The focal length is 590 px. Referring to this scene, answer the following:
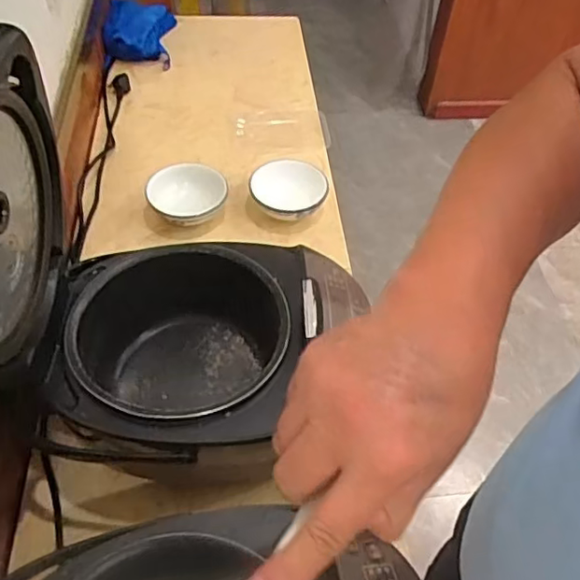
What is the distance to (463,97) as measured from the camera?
2.594 metres

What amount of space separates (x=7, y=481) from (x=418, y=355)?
482 mm

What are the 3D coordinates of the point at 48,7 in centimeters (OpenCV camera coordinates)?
(-33.0, -38.7, 80.9)

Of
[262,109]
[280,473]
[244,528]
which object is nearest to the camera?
[280,473]

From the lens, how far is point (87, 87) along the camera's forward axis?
1063mm

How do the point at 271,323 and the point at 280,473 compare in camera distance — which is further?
the point at 271,323

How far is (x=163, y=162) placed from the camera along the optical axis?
999 mm

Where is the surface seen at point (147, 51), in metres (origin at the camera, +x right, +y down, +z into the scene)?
(-0.283, -0.474, 1.168)

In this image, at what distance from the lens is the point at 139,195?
0.936 metres

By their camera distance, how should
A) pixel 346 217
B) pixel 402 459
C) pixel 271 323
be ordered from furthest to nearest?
1. pixel 346 217
2. pixel 271 323
3. pixel 402 459

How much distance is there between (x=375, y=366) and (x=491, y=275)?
0.322ft

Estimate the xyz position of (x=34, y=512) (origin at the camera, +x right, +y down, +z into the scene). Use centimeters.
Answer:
(-25.6, 22.2, 61.5)

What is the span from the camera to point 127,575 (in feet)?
1.453

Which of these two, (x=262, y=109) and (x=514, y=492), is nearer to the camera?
(x=514, y=492)

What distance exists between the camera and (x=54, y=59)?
87.9cm

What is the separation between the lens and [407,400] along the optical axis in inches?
10.06

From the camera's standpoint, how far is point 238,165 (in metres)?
0.995

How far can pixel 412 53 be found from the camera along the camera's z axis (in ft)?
8.263

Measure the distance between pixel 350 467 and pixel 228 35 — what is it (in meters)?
1.205

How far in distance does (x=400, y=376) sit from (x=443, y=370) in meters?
0.022

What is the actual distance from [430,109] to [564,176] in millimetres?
2391

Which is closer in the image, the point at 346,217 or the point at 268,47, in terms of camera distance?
the point at 268,47

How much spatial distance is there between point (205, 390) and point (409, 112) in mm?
2401
